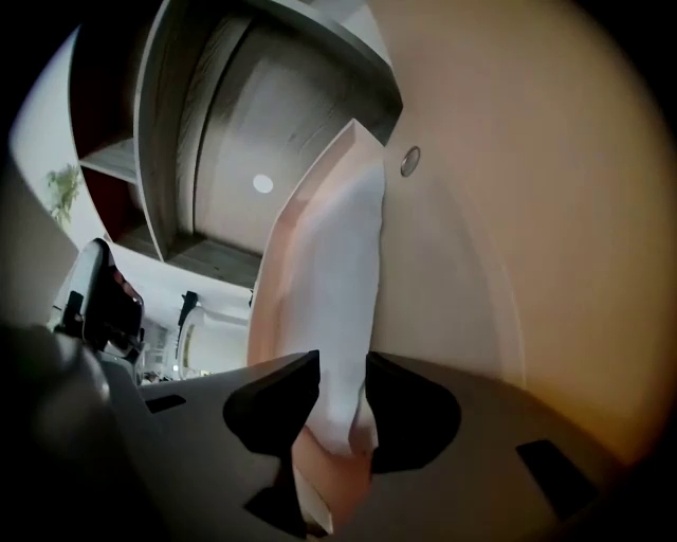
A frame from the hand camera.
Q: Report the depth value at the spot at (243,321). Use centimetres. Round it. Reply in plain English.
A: The z-distance from the camera to the spot at (243,321) is 142 cm.
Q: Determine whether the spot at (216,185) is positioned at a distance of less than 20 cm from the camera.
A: no
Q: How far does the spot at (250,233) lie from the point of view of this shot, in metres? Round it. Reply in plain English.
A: In camera coordinates, the spot at (250,233) has a depth of 0.43 m.
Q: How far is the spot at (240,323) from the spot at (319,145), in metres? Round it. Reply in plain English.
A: The spot at (240,323) and the spot at (319,145) sit about 1.77 m from each other.
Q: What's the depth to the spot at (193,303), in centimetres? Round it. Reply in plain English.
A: The distance between the lens and the spot at (193,303) is 88 cm.
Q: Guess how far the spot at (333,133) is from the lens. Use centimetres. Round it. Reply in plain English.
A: From the viewpoint of this photo, the spot at (333,133) is 22 cm away.
